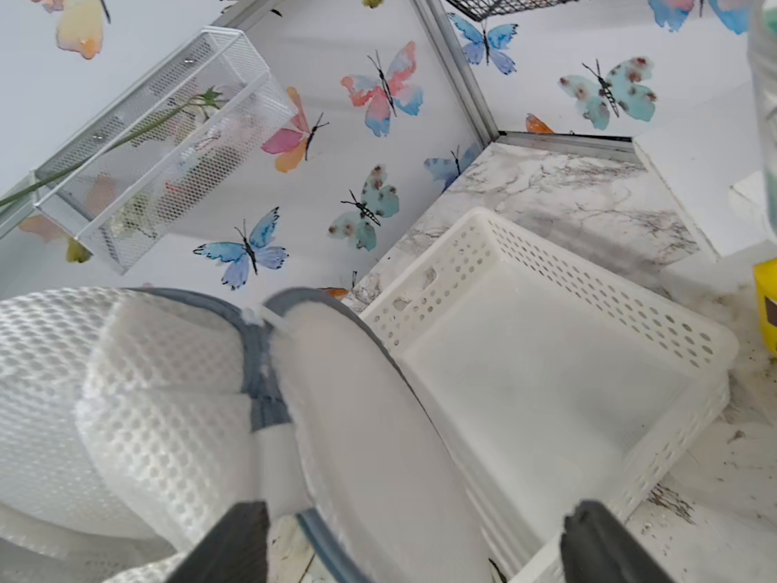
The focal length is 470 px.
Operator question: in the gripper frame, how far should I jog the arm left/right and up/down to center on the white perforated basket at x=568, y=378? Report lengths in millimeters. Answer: 161 mm to the right, 212 mm down
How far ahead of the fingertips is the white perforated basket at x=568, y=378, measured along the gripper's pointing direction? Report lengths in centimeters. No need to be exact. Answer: 31 cm
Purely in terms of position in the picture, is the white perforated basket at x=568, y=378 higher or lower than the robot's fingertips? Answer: higher
